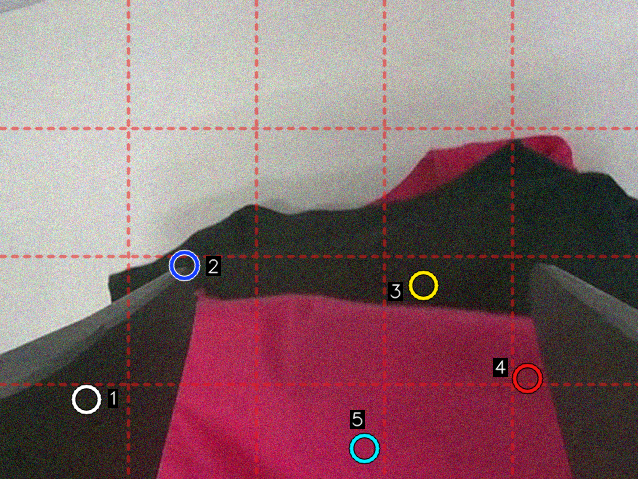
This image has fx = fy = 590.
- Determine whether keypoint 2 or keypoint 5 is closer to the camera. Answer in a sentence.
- In the depth comparison of keypoint 2 and keypoint 5, the closer one is keypoint 5.
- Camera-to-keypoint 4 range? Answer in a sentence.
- From the lens, keypoint 4 is about 17.1 centimeters away.
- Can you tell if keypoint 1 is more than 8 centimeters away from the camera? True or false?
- True
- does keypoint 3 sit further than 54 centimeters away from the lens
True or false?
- False
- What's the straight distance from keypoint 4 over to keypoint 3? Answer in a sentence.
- Measured in 3D, the distance from keypoint 4 to keypoint 3 is 7.1 centimeters.
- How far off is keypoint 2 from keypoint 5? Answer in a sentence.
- The Euclidean distance from keypoint 5 to keypoint 2 measures 13.4 centimeters.
